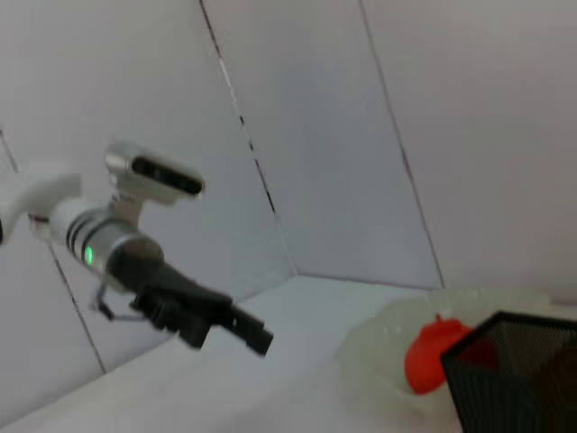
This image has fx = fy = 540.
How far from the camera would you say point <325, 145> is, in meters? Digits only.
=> 0.896
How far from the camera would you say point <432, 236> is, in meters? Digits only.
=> 0.773
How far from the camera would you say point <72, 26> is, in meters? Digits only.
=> 0.921
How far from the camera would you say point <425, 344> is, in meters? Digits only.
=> 0.526
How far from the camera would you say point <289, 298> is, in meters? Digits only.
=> 1.010
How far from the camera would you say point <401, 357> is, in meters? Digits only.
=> 0.600
